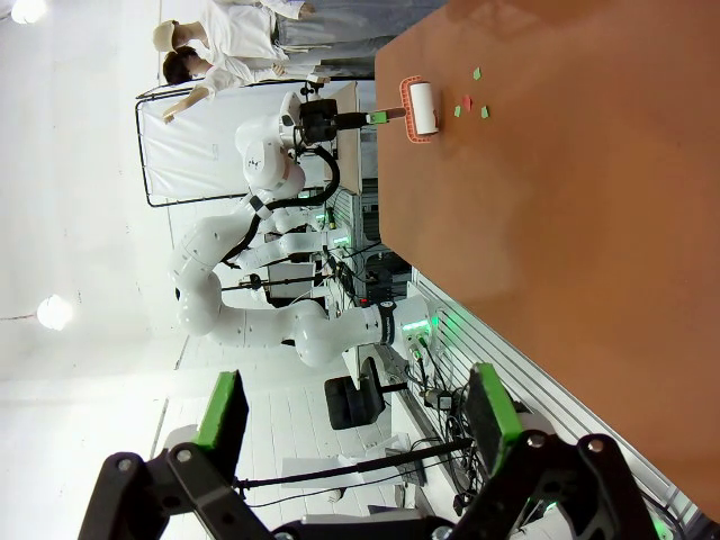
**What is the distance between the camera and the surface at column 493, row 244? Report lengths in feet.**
Somewhere near 2.2 ft.

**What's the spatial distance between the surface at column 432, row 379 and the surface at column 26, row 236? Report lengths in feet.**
Somewhere around 14.3 ft.

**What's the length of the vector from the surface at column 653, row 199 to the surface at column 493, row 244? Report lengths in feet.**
roughly 1.1 ft

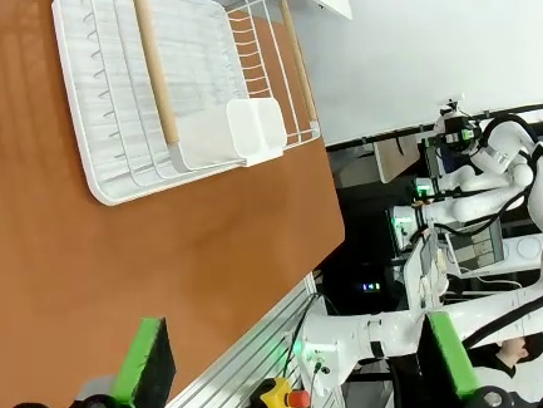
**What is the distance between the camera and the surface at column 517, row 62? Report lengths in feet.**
Somewhere near 4.8 ft.

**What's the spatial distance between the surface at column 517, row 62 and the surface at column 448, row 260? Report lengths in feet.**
Somewhere around 6.0 ft.

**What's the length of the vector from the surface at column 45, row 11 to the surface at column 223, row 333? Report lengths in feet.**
roughly 1.7 ft

